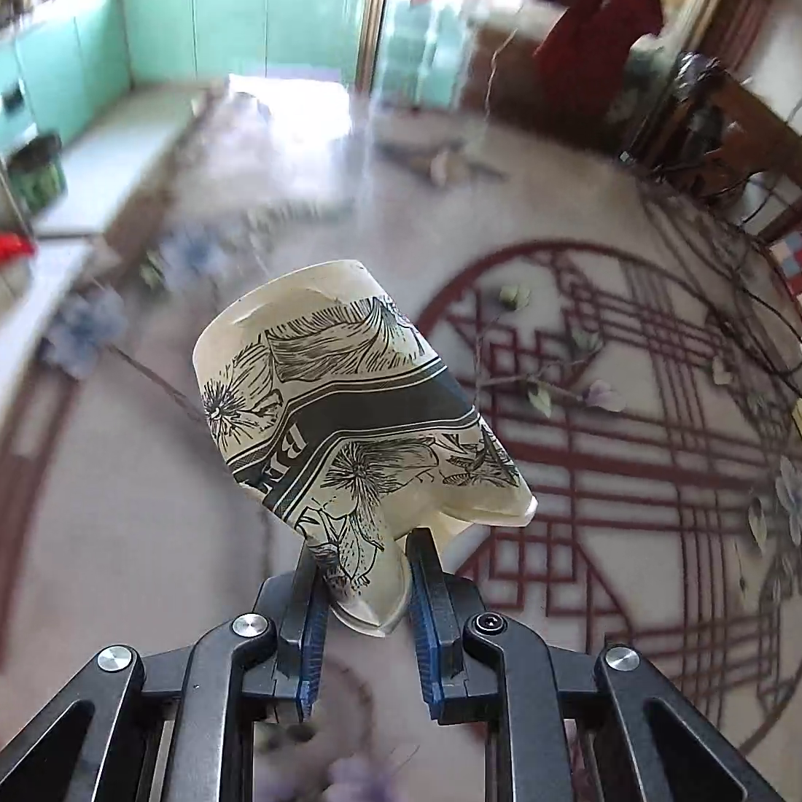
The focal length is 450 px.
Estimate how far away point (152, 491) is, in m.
0.20
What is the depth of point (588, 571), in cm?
21.0
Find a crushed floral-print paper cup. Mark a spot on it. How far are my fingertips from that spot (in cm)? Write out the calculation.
Where the fingertips would meet: at (364, 535), depth ≈ 13.1 cm
Crushed floral-print paper cup: at (359, 406), depth ≈ 9.5 cm
Forward = object depth − fingertip depth = 9.5 − 13.1 = -3.6 cm
Right of the fingertips ≈ -0.1 cm
Down from the fingertips ≈ -3.7 cm
Straight-line distance = √(forward² + right² + down²) = √((-3.6)² + (-0.1)² + (-3.7)²) = 5.2 cm
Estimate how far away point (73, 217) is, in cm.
129.7
